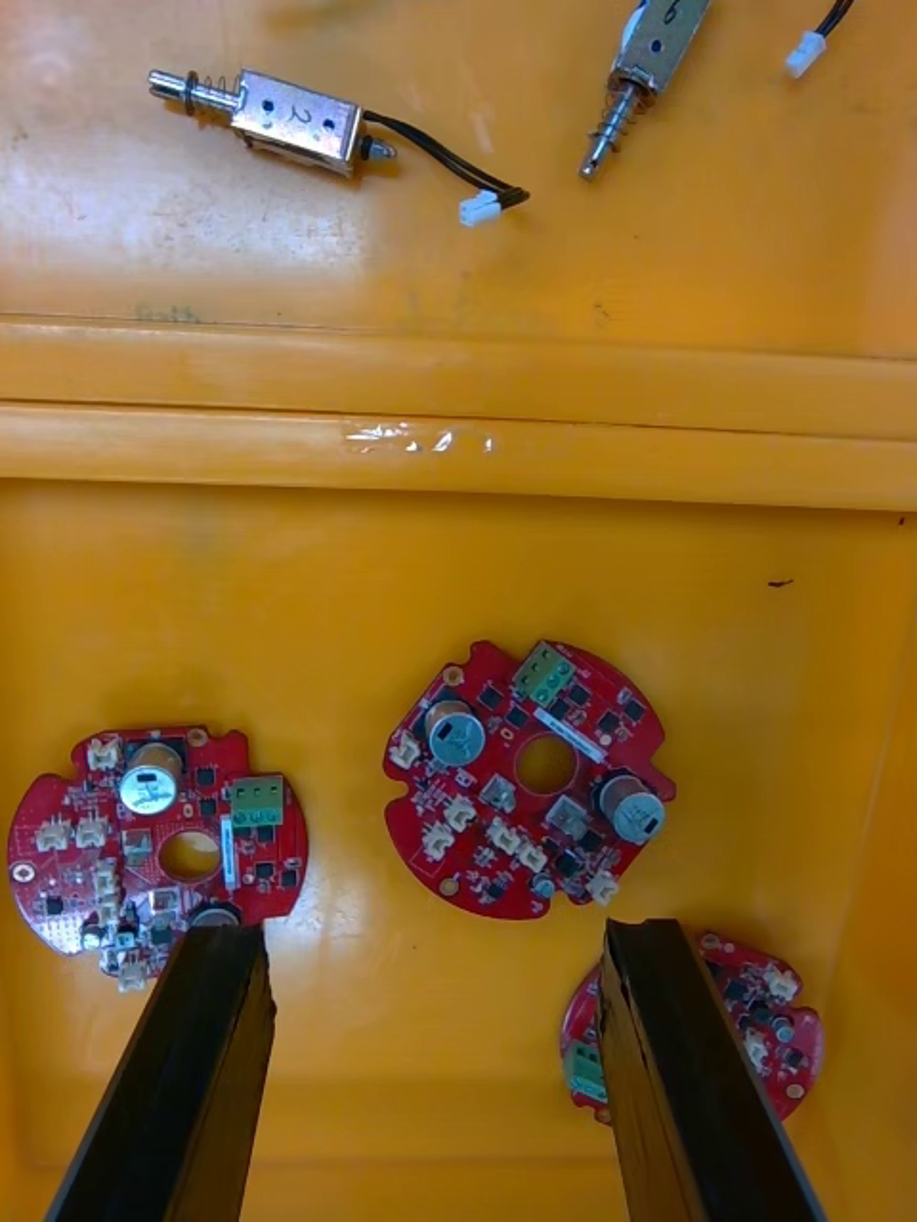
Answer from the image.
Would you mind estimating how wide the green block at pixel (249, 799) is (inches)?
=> 0.6 in
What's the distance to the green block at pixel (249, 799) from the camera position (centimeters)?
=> 23.3 cm
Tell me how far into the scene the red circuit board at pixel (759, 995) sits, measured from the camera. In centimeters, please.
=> 26.1 cm
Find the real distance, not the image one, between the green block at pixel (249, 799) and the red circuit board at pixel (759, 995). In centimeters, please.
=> 19.0 cm
